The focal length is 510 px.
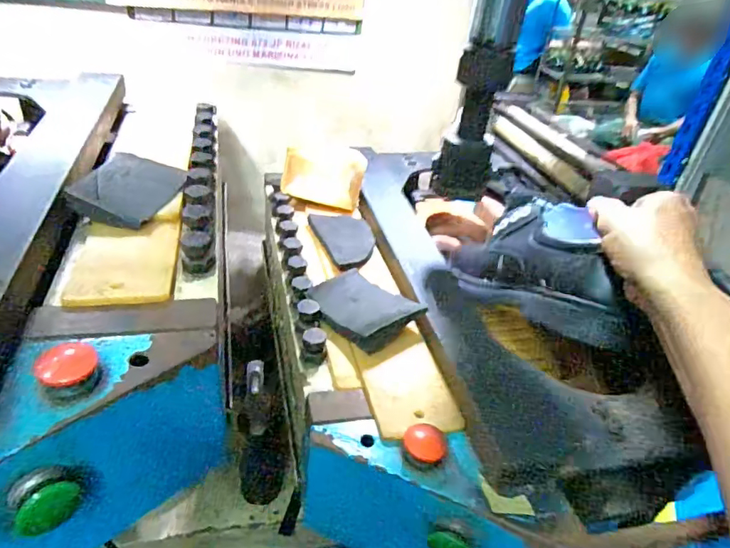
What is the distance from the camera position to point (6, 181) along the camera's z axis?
0.417 meters

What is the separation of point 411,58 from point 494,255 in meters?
0.415

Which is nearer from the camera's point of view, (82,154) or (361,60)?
(82,154)

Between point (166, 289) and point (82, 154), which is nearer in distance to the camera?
point (166, 289)

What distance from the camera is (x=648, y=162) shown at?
7.209 feet

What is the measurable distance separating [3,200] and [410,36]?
0.637m

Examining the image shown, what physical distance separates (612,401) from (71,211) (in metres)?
0.472

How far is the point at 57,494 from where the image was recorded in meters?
0.266

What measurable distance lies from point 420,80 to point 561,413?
61.1cm

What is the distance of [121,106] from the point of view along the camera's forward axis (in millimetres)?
650

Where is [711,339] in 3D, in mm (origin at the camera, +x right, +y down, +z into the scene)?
(230, 43, 350)

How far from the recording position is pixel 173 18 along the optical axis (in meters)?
0.735

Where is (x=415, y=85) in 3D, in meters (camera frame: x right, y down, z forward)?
(0.083, -0.310, 0.859)

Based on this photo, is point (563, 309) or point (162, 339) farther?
point (563, 309)

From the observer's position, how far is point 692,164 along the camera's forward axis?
1.976 meters

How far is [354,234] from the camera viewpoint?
62.0 centimetres

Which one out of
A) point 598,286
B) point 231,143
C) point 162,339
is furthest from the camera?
point 231,143

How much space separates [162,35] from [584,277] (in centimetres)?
66.5

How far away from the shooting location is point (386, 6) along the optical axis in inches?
31.18

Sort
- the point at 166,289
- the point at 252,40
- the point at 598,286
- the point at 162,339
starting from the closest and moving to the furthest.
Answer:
the point at 162,339, the point at 166,289, the point at 598,286, the point at 252,40

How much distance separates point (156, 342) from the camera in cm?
32.8

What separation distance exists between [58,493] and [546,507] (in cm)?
32.0

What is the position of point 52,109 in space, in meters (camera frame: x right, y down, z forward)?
(-0.357, -0.188, 0.579)
